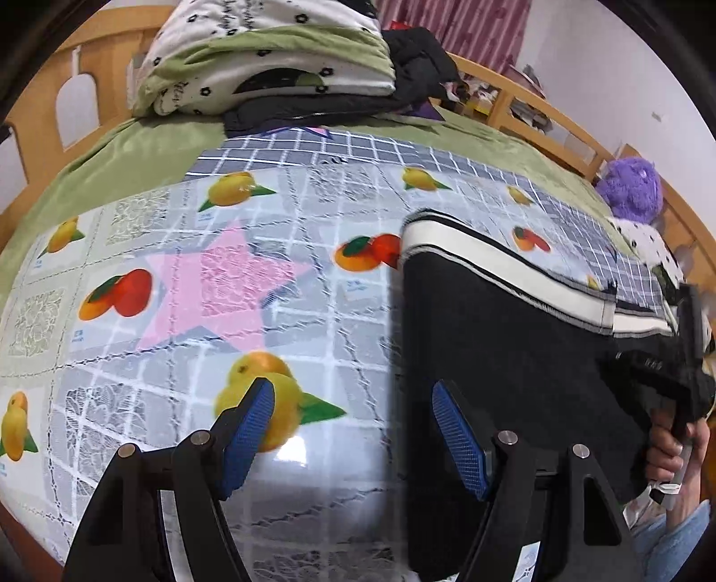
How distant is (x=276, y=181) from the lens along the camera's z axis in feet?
0.939

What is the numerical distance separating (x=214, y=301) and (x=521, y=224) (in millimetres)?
414

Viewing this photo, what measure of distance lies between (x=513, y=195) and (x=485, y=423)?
0.492 meters

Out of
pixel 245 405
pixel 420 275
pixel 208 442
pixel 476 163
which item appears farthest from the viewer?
pixel 476 163

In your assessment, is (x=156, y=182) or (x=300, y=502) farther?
(x=156, y=182)

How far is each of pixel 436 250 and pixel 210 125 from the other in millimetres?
519

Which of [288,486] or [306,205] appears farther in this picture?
[306,205]

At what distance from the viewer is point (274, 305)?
19.5cm

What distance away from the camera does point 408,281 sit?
0.185m

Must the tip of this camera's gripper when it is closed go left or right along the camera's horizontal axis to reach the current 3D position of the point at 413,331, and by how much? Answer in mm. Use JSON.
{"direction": "right", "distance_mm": 36}

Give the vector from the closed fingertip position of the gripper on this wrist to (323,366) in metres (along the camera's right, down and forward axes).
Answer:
(-0.019, 0.001, 0.043)

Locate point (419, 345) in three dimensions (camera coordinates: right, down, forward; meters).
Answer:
(0.038, 0.020, 0.156)

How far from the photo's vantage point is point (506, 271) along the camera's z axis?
0.194m

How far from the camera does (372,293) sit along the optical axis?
21.9 cm

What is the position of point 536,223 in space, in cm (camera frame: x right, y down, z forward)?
(31.0, -14.8, 37.5)

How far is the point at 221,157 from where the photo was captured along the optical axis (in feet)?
1.024

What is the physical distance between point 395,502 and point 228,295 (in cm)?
18.0

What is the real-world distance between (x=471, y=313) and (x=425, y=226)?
79 millimetres

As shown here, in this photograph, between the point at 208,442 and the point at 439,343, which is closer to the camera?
the point at 208,442

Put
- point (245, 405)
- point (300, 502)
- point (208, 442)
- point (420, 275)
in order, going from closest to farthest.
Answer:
point (208, 442) < point (245, 405) < point (300, 502) < point (420, 275)

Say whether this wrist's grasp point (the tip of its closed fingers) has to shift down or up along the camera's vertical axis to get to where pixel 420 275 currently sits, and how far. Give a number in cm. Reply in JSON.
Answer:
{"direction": "up", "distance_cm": 5.9}

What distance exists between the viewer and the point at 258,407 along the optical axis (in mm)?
98

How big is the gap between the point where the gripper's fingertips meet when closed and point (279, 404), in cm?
5.2

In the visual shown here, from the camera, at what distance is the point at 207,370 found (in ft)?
0.505

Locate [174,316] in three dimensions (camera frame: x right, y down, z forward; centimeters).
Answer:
(-13.0, 0.4, 17.0)

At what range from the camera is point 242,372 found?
6.26 inches

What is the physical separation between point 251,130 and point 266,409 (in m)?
0.471
